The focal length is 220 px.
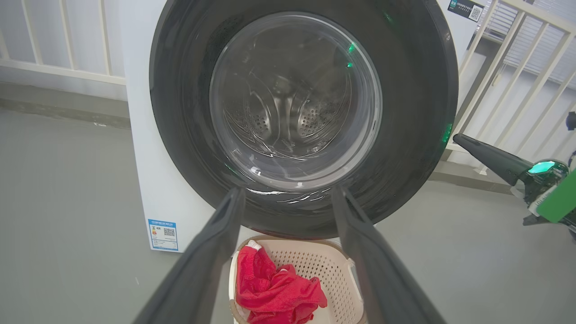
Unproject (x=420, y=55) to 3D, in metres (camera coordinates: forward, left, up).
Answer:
(0.334, -0.205, 0.187)

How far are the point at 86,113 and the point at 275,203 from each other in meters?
1.285

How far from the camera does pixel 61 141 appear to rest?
983 mm

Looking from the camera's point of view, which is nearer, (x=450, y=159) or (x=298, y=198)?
(x=298, y=198)

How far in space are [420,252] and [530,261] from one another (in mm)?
599

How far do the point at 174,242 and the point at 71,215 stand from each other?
0.394m

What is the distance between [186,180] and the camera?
0.460m

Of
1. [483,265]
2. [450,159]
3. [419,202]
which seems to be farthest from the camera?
[450,159]

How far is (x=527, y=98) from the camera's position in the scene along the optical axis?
55.92 inches

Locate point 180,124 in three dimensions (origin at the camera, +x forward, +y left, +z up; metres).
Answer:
(0.407, 0.205, 0.094)

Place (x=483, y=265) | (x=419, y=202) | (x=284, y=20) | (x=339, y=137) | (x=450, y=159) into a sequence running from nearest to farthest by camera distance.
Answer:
(x=284, y=20), (x=339, y=137), (x=483, y=265), (x=419, y=202), (x=450, y=159)

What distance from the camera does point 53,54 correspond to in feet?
3.532

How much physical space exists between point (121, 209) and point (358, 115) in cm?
81.3

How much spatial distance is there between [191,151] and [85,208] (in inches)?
23.08

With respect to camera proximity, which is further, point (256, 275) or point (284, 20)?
point (256, 275)

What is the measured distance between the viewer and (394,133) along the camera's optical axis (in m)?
0.405

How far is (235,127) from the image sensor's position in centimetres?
47.1

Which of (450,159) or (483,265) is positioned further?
(450,159)

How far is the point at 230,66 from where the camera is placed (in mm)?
403

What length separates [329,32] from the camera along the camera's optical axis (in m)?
0.365

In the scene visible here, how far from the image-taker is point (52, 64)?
110.4 cm

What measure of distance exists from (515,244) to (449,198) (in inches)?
15.11

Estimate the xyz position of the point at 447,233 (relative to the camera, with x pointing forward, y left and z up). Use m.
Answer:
(1.024, -0.749, -0.277)
